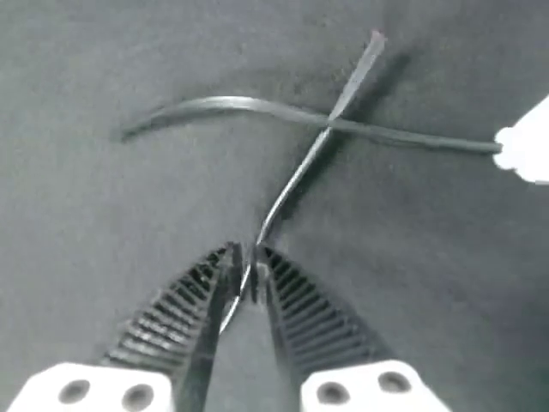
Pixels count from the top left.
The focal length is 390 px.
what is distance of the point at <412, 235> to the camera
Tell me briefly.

About 12.2 centimetres.

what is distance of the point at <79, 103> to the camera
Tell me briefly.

About 14.7 centimetres.

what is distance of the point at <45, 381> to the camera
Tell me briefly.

About 7.3 centimetres.

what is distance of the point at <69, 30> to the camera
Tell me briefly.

About 14.3 centimetres.

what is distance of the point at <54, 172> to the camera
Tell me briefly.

About 15.5 centimetres.

